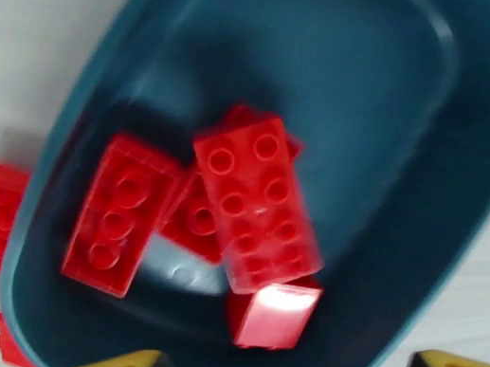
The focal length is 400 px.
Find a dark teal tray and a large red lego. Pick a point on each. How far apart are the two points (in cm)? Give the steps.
Dark teal tray: at (381, 27), depth ≈ 18.1 cm
Large red lego: at (268, 317), depth ≈ 18.1 cm
Difference in the image plane ≈ 15.1 cm
Depth difference = 18.1 − 18.1 = 0.0 cm
Straight-line distance = √(difference in the image plane² + depth difference²) = √(15.1² + 0.0²) = 15.1 cm
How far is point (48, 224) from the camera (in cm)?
14.7
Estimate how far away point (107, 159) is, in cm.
14.2
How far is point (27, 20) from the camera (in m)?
0.134
